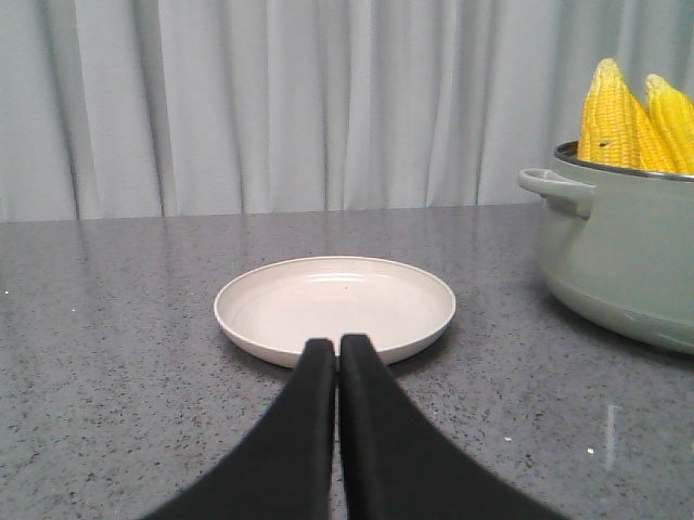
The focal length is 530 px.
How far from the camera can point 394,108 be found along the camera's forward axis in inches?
31.99

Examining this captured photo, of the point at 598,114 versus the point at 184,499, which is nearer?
the point at 184,499

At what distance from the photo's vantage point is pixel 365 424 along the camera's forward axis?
82 mm

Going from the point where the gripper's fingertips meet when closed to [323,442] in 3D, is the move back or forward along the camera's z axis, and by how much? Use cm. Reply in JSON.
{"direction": "back", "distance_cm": 4.3}

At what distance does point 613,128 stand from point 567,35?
425 millimetres

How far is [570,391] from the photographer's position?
0.359 metres

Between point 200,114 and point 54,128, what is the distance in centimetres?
20.8

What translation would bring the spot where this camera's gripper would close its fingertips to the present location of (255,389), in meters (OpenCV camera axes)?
(-0.054, 0.072, 0.247)

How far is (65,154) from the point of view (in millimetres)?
793

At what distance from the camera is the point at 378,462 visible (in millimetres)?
71

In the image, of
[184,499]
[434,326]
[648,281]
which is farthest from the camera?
[434,326]

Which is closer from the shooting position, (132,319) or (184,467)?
(184,467)

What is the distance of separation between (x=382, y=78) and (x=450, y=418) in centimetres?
57.4

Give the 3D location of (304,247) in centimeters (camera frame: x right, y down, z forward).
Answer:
(-3.7, 1.1, 66.7)

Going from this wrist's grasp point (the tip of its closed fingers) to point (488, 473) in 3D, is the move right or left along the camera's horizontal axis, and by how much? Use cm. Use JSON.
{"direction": "right", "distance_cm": 1.9}

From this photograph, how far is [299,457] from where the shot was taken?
0.073 meters

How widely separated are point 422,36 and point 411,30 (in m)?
0.018

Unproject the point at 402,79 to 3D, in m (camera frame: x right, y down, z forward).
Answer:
(0.102, -0.237, 0.801)

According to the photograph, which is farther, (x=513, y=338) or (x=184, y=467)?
(x=513, y=338)

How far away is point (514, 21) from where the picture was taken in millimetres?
779

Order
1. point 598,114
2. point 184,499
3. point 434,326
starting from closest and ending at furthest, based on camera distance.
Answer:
point 184,499
point 434,326
point 598,114

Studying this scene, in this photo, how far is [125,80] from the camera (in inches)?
29.78

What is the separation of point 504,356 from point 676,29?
27.31 inches

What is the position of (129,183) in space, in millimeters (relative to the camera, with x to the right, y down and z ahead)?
(-303, -82, 802)

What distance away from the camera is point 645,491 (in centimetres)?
27.4

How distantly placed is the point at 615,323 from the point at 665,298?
44mm

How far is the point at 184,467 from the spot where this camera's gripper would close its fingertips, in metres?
0.217
